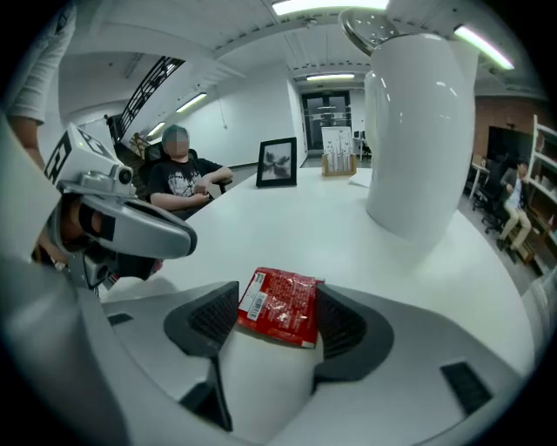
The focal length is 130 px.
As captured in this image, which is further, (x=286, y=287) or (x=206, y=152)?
(x=206, y=152)

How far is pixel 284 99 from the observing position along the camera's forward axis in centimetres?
246.6

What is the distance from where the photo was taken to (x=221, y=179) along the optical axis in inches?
34.74

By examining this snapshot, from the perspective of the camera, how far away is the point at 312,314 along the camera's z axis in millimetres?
91

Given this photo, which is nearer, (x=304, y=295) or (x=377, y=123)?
(x=304, y=295)

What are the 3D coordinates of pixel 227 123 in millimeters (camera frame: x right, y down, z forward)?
(-1390, -2783, 3103)

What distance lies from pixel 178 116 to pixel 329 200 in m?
5.77

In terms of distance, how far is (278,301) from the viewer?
0.306ft

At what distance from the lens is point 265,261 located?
146 mm

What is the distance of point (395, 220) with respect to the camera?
137 mm

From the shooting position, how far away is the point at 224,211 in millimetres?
274

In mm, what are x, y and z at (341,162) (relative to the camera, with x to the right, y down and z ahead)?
(195, -177, 353)

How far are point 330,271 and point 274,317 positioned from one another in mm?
70

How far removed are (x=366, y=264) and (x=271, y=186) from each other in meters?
0.29

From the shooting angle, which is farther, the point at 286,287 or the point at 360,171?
the point at 360,171

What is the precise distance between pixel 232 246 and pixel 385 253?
0.632 ft

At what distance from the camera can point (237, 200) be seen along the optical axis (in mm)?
310
